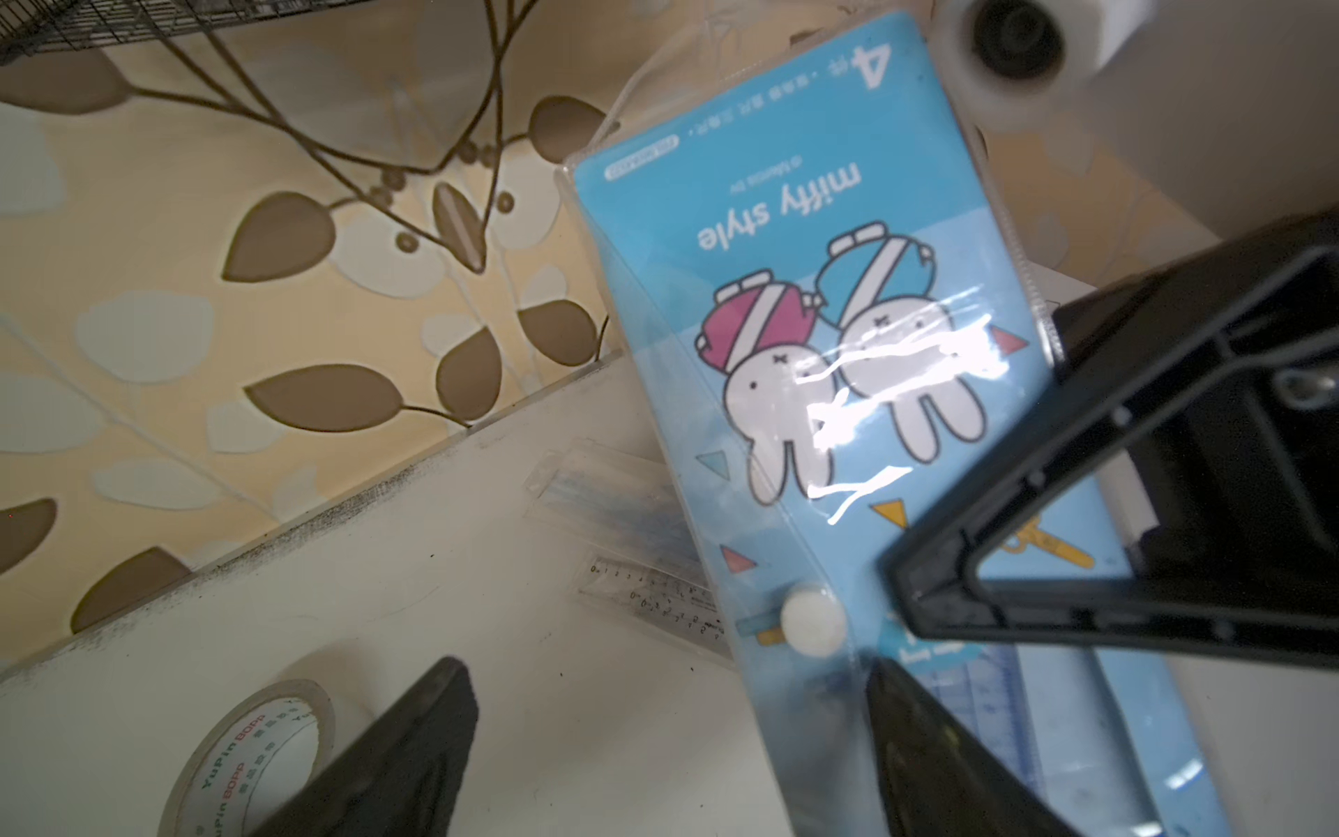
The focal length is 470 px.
Question: Width across the white snap button at <810, 622>, please.
Answer: Approximately 1.4 cm.

Question: How far away from the viewer does the blue-lined ruler at <992, 695> sit?
Answer: Approximately 9.6 cm.

Question: Along the viewing direction, how far away is the tape roll at <252, 755>?
Answer: Approximately 30.3 cm.

